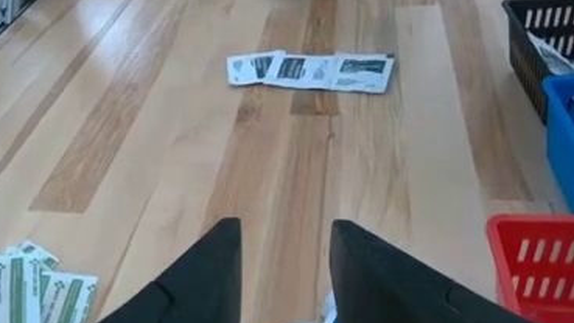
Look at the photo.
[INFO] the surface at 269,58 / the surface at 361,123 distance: 12.6 cm
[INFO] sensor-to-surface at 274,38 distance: 49.9 cm
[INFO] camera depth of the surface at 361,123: 39.2 cm
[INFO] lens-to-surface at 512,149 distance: 35.8 cm
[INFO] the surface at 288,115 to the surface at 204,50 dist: 14.1 cm
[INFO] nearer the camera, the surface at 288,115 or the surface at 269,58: the surface at 288,115
